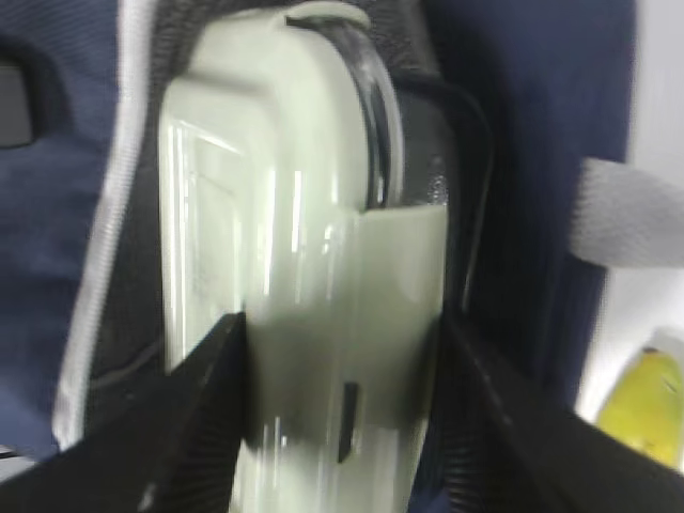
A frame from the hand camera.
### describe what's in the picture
A blurry wrist-camera close-up shows a shiny pale greenish-white object between two dark gripper fingers, with dark blue fabric and light grey straps around it and something yellow at the lower right.

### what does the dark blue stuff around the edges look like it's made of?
It looks like woven fabric.

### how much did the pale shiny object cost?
I can't tell its price from a photo.

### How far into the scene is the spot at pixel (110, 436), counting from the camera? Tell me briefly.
Around 7.2 centimetres.

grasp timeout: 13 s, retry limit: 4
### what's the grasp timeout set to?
13 s

